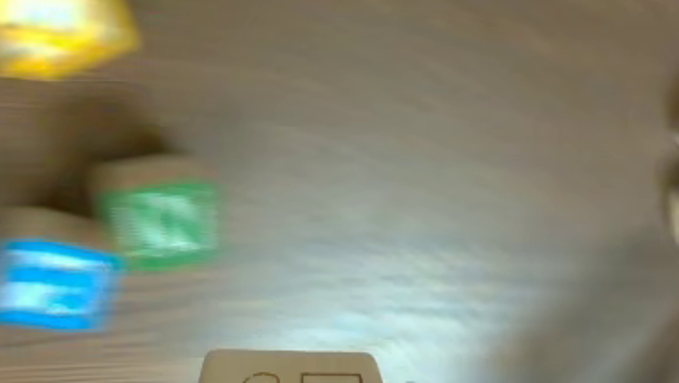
Find the depth of the surface at 495,31.
26.6 centimeters
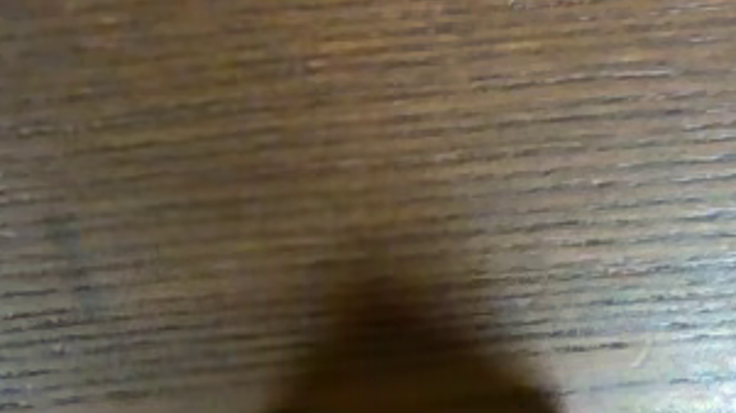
Find the depth of the surface at 385,216.
8.9 centimeters
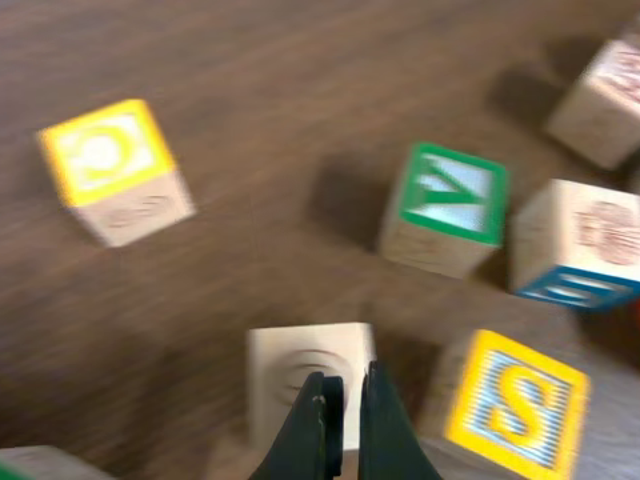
Find the depth of the surface at 20,187.
16.0 centimeters
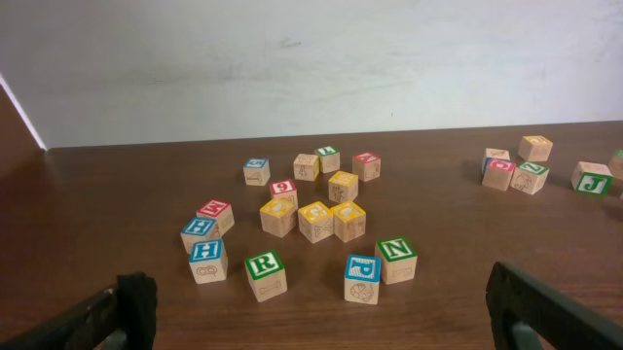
Find the depth of the surface at 355,46.
54.2 centimeters
